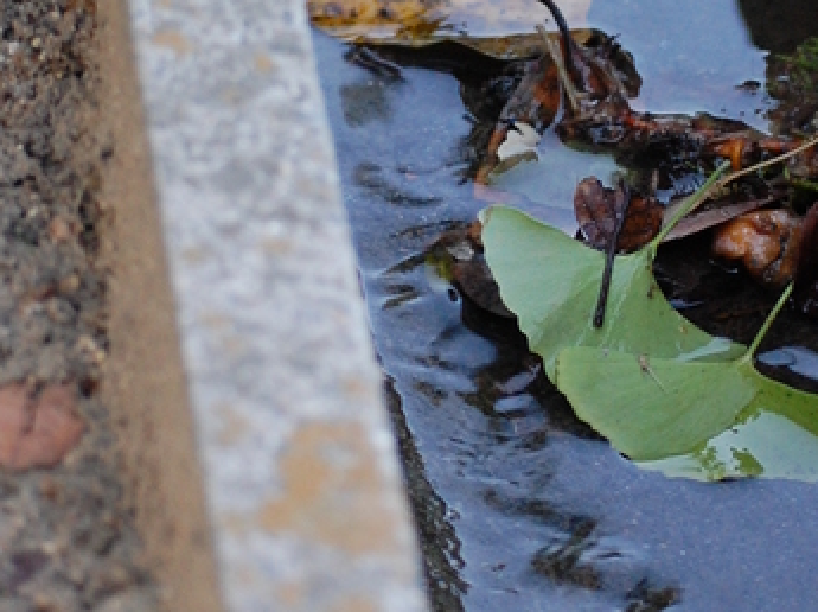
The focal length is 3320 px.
For this image, determine the depth of the curled dry leaf near <444, 3>.
Answer: 79.2 cm
